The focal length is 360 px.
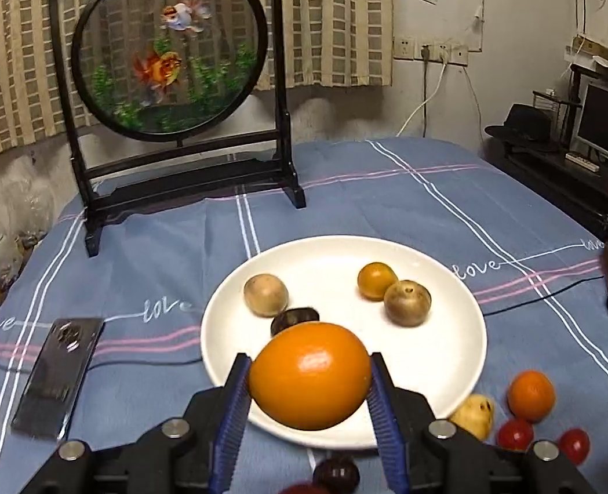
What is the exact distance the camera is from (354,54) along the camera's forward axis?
101.8 centimetres

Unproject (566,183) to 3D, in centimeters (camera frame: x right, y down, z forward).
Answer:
(90.8, -23.7, 97.9)

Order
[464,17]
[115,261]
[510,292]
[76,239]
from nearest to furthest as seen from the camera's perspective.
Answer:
[510,292] → [115,261] → [76,239] → [464,17]

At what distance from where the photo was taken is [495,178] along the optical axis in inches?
24.11

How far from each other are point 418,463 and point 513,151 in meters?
1.495

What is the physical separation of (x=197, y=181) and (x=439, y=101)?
1093 millimetres

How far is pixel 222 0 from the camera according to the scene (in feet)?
1.396

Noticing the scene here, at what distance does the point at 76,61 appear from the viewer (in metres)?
0.394

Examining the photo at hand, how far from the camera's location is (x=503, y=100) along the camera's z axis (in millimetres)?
1289

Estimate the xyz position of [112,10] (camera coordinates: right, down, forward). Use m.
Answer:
(-0.275, -0.347, 0.375)

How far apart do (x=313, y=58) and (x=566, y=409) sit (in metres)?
1.117

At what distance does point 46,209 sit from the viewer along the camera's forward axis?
1.080 meters

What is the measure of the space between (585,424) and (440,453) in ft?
0.927

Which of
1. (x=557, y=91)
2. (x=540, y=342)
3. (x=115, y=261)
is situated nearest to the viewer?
(x=540, y=342)

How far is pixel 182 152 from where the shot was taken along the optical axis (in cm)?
52.5

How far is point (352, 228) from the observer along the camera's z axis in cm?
49.3

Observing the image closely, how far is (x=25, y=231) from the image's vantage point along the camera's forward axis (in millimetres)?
1052

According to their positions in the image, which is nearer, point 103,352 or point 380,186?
point 103,352

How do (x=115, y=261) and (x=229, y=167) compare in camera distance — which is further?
(x=229, y=167)

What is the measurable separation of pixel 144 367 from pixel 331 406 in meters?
0.269

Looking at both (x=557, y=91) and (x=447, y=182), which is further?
(x=557, y=91)

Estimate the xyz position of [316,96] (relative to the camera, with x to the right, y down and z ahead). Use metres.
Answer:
(0.041, -0.525, 1.166)

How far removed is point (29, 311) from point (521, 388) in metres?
0.538
